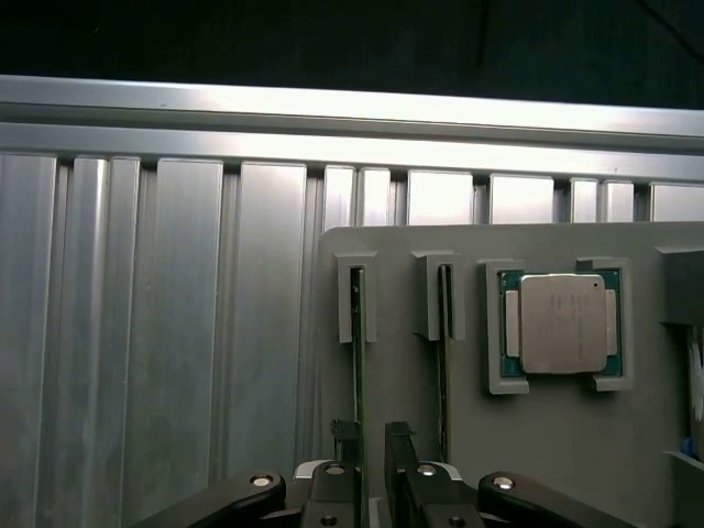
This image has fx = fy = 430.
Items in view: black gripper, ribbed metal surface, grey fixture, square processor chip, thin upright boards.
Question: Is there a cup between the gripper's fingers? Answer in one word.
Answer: No

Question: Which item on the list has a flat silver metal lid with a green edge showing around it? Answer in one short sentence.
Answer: It is the square processor chip.

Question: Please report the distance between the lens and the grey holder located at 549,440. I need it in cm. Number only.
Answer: 19.7

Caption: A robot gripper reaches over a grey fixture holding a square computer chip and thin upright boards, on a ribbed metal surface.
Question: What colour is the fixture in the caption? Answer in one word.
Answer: Grey

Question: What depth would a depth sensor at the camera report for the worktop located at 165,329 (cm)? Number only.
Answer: 20.5

